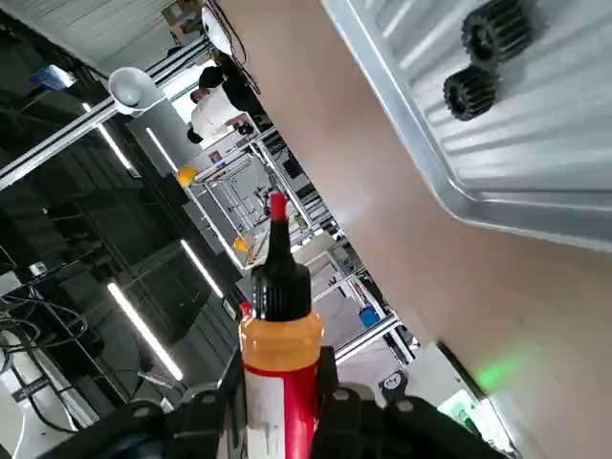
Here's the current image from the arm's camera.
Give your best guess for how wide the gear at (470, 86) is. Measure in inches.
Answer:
0.9 in
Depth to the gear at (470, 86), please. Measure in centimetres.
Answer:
15.5 cm
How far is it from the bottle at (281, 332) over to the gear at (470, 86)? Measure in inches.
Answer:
5.0 in
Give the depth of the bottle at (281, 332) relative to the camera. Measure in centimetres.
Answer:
12.2 cm
